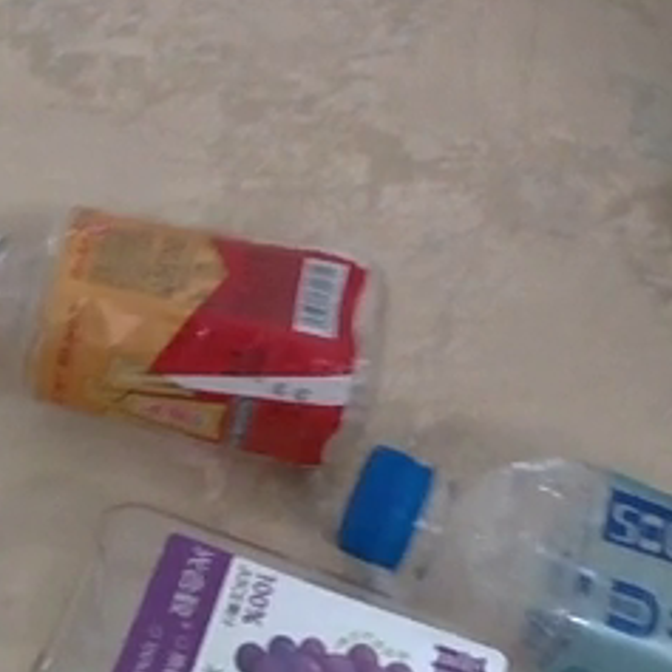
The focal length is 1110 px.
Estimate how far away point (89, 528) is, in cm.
32.2
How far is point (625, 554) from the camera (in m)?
0.293
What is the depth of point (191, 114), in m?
0.434
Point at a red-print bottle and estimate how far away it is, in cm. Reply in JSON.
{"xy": [202, 336], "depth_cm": 30.7}
